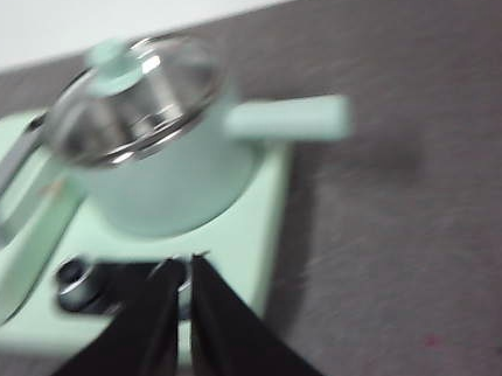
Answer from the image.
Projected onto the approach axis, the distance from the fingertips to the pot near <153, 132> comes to 233 millimetres.
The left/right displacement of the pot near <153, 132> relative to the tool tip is 20 millimetres to the left.
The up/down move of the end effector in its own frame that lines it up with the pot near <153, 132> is 47 millimetres down.
